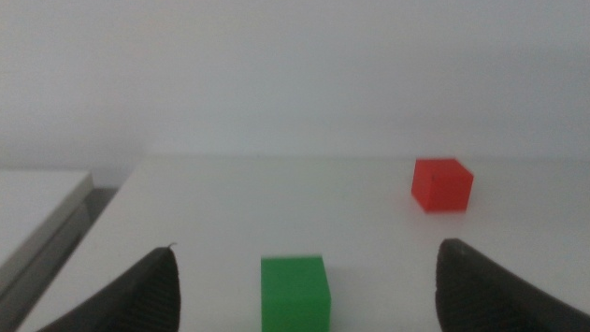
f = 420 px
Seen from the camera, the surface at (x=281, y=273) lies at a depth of 0.32 m.
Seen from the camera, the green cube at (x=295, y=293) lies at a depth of 0.31 m.
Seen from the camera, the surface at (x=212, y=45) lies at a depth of 0.58 m.
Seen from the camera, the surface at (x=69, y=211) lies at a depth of 0.52 m.
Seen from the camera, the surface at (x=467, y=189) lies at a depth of 0.49 m.
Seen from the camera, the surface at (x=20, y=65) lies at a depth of 0.59 m.
